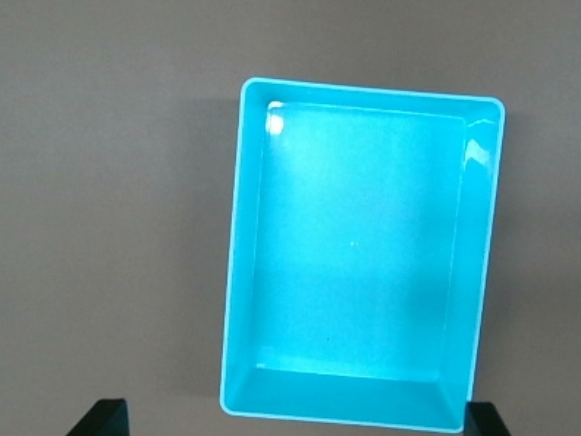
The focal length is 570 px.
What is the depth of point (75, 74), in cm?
61.3
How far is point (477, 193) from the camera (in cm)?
57.1
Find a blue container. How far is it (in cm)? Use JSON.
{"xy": [355, 259], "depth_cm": 63.4}
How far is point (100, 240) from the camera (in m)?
0.632
